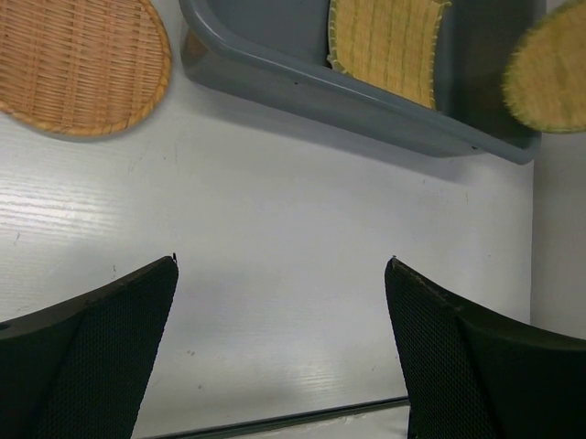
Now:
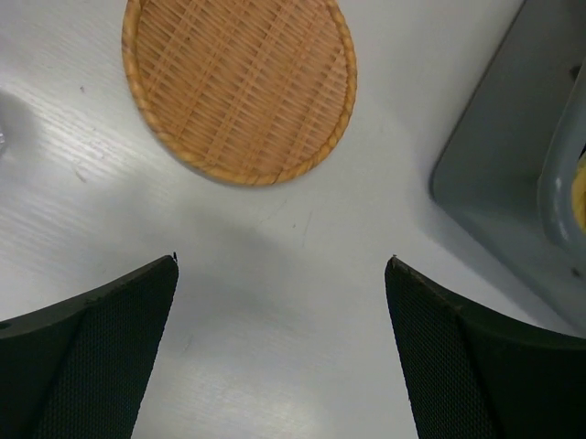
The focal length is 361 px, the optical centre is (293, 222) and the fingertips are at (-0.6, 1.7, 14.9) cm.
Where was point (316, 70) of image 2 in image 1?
[128, 30]
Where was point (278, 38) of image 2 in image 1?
[85, 14]
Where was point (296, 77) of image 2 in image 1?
[114, 40]
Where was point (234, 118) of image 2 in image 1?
[75, 87]
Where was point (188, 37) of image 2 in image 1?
[6, 35]
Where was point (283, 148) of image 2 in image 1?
[125, 98]
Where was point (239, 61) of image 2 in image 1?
[60, 42]
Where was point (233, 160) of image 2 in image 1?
[87, 118]
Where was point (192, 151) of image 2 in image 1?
[47, 120]
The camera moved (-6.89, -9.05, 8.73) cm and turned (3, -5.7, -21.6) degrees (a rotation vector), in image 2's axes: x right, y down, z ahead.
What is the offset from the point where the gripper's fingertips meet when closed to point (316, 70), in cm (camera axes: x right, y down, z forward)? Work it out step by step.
Same point in image 1: (128, 30)
Lens distortion: small
Without the rotation = (128, 30) rotated by (-3, 5.7, 21.6) degrees = (246, 21)
Disparity in x = 246 - 316 = -70 px
Pixels from centre = 246 - 293 = -47 px
Depth = (focal length · move right - pixels from centre · move ahead) / disparity = (361 · (-6.89) - (-47) · 8.73) / (-70) = (-2487.29 - (-410.31)) / (-70) = -2076.98 / (-70) = 29.7 cm
Right of the camera = (x - centre x) · depth / focal length = (316 - 293) · 29.7 / 361 = 1.9 cm
Down from the camera = (y - centre y) · depth / focal length = (70 - 222) · 29.7 / 361 = -12.5 cm
Offset = (right, down, depth) - fingertips = (1.9, -12.5, 29.7) - (-0.6, 1.7, 14.9) = (2.5, -14.2, 14.8) cm
Is that point where the fingertips would close? no
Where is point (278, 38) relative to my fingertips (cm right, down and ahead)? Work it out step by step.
Same point in image 1: (85, 14)
Lens distortion: small
Without the rotation = (85, 14) rotated by (-3, 5.7, 21.6) degrees = (215, -5)
Disparity in x = 215 - 278 = -63 px
Pixels from centre = 215 - 293 = -78 px
Depth = (focal length · move right - pixels from centre · move ahead) / disparity = (361 · (-6.89) - (-78) · 8.73) / (-63) = (-2487.29 - (-680.94)) / (-63) = -1806.35 / (-63) = 28.7 cm
Right of the camera ≈ -1.1 cm
Down from the camera ≈ -14.8 cm
Offset = (right, down, depth) - fingertips = (-1.1, -14.8, 28.7) - (-0.6, 1.7, 14.9) = (-0.5, -16.5, 13.8) cm
Is that point where the fingertips would close? no
